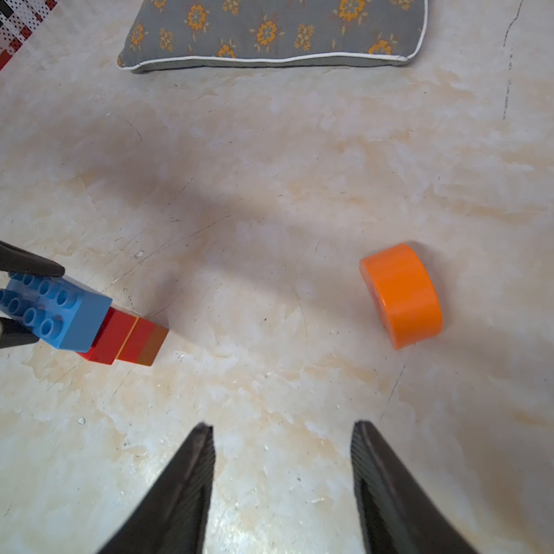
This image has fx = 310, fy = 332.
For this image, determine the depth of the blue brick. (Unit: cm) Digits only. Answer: 16.8
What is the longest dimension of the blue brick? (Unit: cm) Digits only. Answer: 5.8
